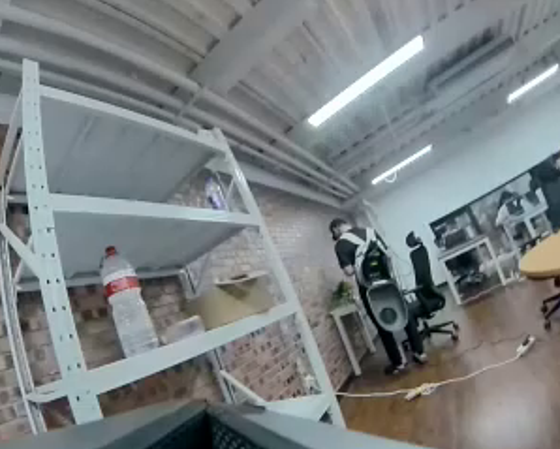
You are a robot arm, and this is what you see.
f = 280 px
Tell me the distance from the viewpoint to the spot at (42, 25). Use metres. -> About 0.95 m.
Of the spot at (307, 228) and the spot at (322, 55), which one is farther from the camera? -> The spot at (307, 228).
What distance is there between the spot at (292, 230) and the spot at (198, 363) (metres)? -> About 1.98 m.
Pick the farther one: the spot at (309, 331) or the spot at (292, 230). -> The spot at (292, 230).
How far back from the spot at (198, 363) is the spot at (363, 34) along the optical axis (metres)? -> About 1.51 m.
